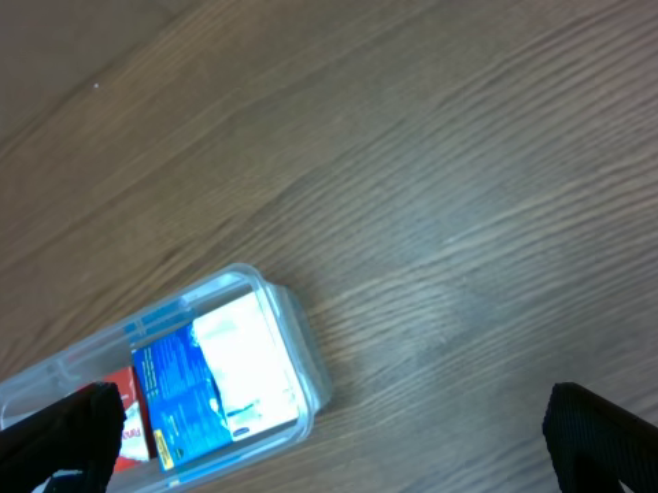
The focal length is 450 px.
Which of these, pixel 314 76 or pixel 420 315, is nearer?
pixel 420 315

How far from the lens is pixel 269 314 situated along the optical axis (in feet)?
1.22

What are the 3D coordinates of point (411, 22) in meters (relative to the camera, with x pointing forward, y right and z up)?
(0.416, 0.078, 0.211)

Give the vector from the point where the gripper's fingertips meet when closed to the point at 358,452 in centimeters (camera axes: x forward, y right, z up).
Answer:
(28.2, 2.5, -14.1)

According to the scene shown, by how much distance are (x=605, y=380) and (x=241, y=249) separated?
1.070ft

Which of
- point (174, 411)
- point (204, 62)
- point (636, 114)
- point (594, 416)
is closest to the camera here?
point (594, 416)

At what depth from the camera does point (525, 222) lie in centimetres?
36.2

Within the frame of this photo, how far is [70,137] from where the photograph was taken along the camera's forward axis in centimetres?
53.4

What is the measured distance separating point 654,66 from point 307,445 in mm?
424

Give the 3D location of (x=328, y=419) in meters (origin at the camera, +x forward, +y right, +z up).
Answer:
(0.389, -0.001, -0.152)

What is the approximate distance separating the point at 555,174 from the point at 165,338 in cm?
37.1

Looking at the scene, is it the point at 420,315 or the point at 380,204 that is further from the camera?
the point at 380,204

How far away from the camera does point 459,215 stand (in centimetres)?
37.9

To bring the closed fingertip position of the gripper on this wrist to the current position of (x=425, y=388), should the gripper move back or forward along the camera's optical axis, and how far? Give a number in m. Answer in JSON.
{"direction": "forward", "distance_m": 0.273}

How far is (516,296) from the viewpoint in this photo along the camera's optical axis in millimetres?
356

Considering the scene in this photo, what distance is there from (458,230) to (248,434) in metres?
0.24

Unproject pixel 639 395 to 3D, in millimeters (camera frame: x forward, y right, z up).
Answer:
(322, 226, -108)

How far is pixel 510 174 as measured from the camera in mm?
370

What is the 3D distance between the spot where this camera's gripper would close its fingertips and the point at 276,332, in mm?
278

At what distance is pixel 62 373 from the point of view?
398 mm

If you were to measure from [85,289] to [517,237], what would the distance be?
448 mm

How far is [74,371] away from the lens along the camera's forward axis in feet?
1.35

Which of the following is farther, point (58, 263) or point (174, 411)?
point (58, 263)

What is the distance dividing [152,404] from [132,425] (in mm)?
31

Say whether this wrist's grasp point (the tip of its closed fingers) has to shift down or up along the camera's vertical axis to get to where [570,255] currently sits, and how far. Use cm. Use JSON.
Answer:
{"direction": "up", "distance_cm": 2.8}

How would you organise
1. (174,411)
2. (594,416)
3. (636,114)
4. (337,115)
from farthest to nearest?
(337,115) > (174,411) > (636,114) > (594,416)

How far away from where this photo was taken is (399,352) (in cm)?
37.8
